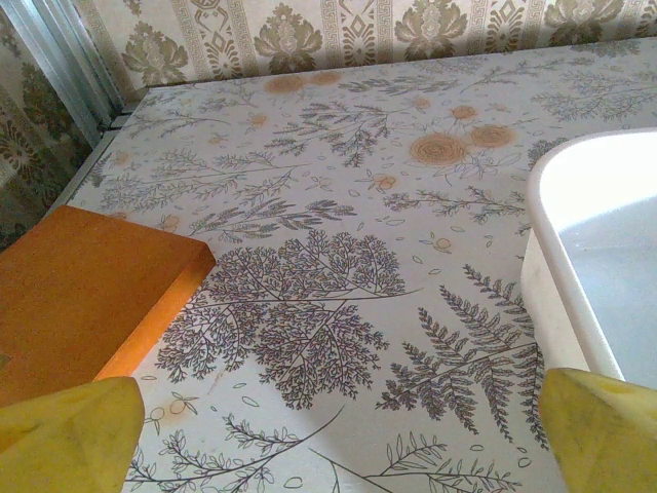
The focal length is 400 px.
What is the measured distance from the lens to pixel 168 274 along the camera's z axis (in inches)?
8.23

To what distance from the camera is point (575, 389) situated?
0.080 metres

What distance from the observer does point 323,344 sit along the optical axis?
0.623 ft

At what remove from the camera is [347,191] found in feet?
0.873

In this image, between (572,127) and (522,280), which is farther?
(572,127)

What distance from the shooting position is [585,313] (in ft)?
0.371

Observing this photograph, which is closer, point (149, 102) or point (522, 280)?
point (522, 280)

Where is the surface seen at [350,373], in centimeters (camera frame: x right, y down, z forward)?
(0.8, 5.6, 17.8)

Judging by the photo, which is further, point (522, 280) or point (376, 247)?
point (376, 247)

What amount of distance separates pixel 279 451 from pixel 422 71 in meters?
0.345

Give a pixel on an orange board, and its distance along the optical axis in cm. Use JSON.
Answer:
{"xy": [73, 298], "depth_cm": 20.4}

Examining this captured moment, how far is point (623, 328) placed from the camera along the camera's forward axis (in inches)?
6.90

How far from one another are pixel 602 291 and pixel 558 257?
8.3 cm

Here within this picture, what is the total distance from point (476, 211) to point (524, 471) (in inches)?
5.59

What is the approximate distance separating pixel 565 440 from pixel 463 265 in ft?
0.429

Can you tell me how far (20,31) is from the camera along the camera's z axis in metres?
0.355

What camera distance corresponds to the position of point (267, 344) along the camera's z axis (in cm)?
19.3

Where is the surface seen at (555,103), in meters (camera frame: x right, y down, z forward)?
(0.176, -0.113, 0.312)
